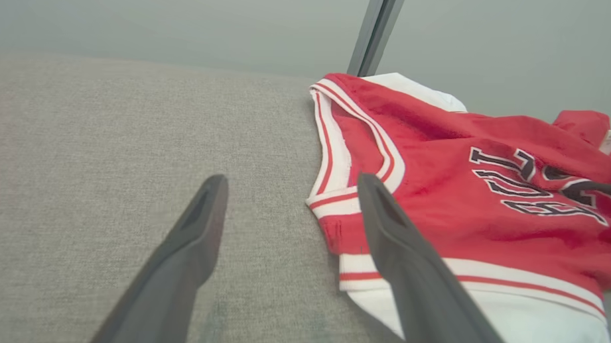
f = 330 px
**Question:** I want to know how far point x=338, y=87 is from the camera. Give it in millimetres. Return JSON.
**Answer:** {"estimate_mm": 304}

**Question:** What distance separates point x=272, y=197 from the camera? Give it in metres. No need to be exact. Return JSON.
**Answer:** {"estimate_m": 0.21}

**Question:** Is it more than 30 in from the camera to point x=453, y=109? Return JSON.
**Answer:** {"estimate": false}

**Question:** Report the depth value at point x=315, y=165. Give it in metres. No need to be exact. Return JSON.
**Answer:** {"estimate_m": 0.24}

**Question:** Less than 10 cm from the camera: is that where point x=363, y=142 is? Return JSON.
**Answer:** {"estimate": false}

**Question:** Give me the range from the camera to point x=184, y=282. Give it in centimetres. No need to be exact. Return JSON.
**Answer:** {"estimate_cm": 7}

